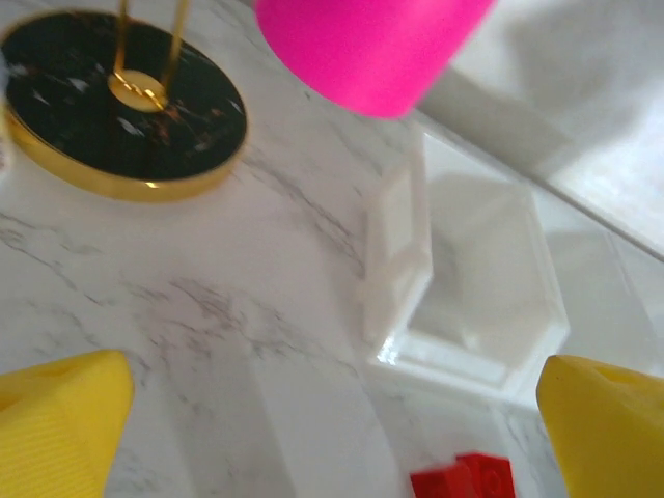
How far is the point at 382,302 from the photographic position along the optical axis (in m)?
0.271

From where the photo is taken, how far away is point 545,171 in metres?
0.585

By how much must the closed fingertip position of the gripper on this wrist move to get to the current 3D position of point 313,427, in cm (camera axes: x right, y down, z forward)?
(-1.1, 7.7, 14.3)

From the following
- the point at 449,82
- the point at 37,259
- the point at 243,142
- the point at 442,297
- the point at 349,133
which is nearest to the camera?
the point at 37,259

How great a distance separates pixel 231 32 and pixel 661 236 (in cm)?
72.8

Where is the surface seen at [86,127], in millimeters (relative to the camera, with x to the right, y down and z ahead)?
(-145, -71, 239)

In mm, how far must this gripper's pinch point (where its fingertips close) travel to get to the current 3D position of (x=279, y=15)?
130

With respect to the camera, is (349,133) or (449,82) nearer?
(349,133)

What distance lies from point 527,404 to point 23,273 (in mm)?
328

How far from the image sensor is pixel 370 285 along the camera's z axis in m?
0.285

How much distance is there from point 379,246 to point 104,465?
24.9cm

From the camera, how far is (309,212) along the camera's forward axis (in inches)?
12.71

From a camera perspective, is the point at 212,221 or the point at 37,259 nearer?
the point at 37,259

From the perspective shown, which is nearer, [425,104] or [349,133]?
[349,133]

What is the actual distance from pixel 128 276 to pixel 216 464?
11.2 centimetres

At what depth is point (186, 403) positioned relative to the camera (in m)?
0.211

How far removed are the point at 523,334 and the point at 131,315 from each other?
0.838 ft

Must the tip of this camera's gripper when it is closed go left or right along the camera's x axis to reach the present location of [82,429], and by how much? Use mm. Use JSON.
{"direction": "left", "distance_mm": 48}

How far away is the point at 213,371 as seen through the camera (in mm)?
225

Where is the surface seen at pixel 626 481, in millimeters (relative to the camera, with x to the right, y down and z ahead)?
(53, 42, 72)

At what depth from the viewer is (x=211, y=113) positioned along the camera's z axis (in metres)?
0.293

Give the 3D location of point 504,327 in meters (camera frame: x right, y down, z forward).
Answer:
(0.131, 0.060, 0.304)

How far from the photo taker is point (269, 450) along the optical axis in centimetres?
21.9

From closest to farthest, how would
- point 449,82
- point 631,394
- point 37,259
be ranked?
point 631,394
point 37,259
point 449,82

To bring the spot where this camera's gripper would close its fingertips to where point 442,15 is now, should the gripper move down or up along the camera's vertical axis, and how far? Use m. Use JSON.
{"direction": "up", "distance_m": 0.112}

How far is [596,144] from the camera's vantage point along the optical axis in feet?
1.771

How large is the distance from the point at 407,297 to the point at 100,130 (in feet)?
0.686
